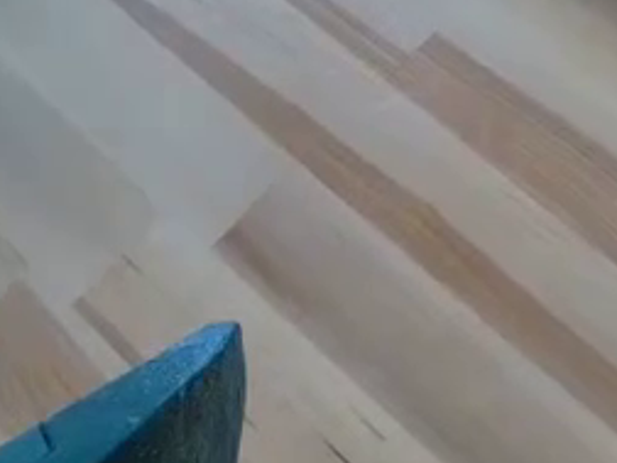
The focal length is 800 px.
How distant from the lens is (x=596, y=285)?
25.9 centimetres

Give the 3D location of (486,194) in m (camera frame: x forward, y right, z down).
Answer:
(0.274, 0.063, -0.013)

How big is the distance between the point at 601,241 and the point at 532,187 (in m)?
0.03

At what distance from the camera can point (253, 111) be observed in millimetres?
297

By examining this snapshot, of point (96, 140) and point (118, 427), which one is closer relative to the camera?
point (118, 427)

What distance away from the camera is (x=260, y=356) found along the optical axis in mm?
273

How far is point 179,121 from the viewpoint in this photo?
0.30 m

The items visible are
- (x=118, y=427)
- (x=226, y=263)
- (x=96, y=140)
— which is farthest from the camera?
(x=96, y=140)

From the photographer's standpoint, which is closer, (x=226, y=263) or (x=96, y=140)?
(x=226, y=263)

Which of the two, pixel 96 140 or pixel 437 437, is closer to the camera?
pixel 437 437

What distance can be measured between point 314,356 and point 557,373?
0.08 meters

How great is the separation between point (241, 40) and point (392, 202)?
87 millimetres

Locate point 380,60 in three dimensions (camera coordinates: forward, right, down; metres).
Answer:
(0.294, 0.028, -0.064)

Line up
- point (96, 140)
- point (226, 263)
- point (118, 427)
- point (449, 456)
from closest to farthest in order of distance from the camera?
point (118, 427), point (449, 456), point (226, 263), point (96, 140)

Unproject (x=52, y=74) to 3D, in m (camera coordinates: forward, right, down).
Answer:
(0.315, -0.095, -0.060)

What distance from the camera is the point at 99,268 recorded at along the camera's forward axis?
291 mm

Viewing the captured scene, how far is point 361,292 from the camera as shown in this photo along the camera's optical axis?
27.3 cm

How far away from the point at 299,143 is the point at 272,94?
22mm

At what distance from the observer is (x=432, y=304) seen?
0.27m

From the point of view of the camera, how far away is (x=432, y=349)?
26.4 centimetres

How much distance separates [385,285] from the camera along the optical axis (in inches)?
10.71

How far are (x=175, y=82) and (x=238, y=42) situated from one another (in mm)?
28

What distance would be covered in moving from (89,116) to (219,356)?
229mm
